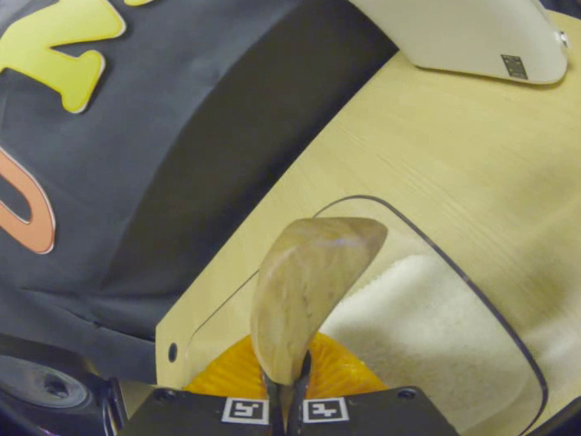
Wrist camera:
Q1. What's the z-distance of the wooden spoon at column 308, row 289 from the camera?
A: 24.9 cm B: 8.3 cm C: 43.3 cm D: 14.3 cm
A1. B

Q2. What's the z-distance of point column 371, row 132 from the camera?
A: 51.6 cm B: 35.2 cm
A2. B

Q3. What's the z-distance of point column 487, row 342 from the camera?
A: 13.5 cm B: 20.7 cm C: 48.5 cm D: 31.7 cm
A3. A

